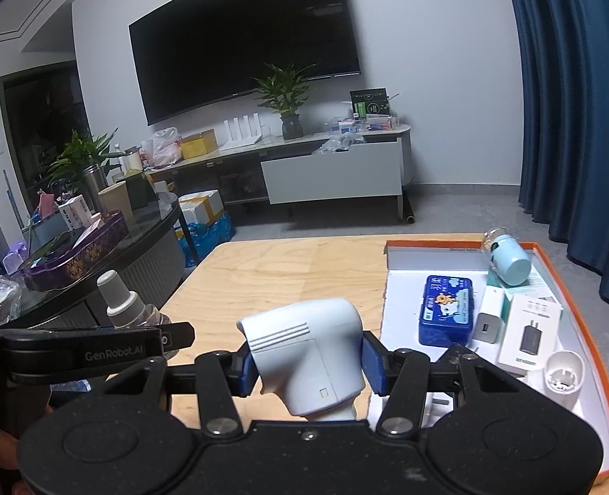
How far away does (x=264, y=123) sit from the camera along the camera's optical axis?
160.4cm

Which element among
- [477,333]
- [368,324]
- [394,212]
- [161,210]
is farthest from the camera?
[394,212]

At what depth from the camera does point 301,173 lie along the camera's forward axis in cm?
127.1

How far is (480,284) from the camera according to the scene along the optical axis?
351 mm

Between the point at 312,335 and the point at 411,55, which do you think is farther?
the point at 411,55

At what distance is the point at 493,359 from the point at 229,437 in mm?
297

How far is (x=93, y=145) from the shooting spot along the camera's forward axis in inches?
30.69

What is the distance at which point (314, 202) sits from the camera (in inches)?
69.60

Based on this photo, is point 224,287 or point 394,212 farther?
point 394,212

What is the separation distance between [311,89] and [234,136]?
518mm

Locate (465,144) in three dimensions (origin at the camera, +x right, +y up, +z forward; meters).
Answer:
(0.884, 0.586, 1.428)

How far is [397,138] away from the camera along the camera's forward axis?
120.1 centimetres

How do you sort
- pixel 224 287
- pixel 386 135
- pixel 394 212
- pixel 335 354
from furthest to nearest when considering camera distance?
pixel 394 212 > pixel 386 135 > pixel 224 287 > pixel 335 354

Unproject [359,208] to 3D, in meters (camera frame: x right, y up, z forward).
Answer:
(0.297, 0.215, 1.607)

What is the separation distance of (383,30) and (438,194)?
0.989 metres

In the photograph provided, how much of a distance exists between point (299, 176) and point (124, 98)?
1553 mm

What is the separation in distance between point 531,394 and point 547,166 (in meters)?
1.510

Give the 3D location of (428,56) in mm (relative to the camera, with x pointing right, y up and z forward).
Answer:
(633, 1010, 1242)

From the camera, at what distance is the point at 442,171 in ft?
5.098

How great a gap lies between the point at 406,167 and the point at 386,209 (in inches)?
12.17

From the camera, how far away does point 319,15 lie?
47.63 inches

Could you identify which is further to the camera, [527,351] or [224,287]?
[224,287]

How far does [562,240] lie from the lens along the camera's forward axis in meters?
0.998
